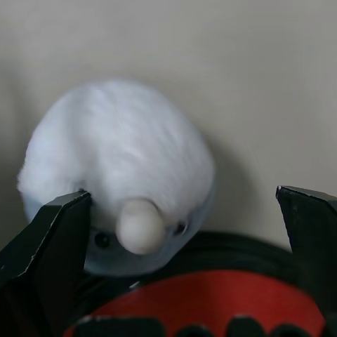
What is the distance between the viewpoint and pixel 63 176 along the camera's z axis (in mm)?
98

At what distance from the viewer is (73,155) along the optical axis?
9.9 cm

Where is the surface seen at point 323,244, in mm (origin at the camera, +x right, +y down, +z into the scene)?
(43, 21, 79)

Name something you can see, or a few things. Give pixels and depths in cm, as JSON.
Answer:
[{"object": "white fluffy ball", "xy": [118, 189], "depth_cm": 9.2}]

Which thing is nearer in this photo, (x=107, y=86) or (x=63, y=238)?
(x=63, y=238)

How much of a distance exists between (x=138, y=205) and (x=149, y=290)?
6.5 cm

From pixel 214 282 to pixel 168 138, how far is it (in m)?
0.077

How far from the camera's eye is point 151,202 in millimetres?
92

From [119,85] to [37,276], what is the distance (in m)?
0.079

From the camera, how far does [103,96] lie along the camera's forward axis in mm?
108

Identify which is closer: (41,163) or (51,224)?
(51,224)

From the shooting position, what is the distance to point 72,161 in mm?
98

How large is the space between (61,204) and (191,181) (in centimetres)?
4.5

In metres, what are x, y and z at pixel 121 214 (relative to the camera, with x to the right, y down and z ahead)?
(-0.015, 0.015, 0.089)

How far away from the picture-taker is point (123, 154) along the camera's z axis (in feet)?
0.314

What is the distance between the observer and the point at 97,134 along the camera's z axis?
3.95 inches

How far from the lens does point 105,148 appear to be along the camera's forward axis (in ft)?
0.320

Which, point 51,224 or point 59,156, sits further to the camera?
point 59,156
